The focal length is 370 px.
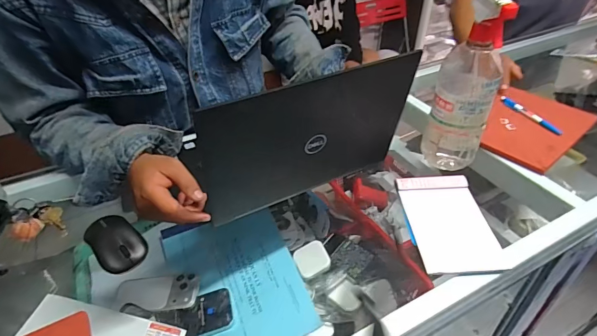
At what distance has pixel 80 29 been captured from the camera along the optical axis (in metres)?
0.526

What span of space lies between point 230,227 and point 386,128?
350 mm

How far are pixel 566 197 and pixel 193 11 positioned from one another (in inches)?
25.01

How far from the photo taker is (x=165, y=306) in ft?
1.989

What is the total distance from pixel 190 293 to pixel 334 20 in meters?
1.522

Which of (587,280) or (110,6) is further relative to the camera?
(587,280)

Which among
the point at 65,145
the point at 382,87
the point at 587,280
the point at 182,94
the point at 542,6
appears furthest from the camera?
the point at 587,280

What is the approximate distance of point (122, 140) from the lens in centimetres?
52.5

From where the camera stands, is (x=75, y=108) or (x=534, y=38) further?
(x=534, y=38)

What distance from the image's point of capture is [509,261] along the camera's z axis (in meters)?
0.475

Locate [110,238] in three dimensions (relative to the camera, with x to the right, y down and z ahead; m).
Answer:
(-0.232, 0.088, 0.462)

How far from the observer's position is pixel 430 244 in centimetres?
49.3

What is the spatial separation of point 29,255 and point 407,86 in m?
0.639

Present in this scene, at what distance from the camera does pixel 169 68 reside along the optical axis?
1.997 ft

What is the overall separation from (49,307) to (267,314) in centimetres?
32.3

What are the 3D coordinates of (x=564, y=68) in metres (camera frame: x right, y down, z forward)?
(0.902, -0.338, 1.266)

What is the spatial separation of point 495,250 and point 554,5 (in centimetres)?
89.2

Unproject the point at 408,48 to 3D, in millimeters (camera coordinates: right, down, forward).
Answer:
(607, -657, 2056)

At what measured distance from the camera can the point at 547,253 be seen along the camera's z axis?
492mm

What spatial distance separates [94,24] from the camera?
52.8 centimetres

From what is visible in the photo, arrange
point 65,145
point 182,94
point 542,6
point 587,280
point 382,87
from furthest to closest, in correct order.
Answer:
point 587,280 → point 542,6 → point 182,94 → point 65,145 → point 382,87

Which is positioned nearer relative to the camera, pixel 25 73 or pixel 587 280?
pixel 25 73

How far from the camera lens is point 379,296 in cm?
65.4
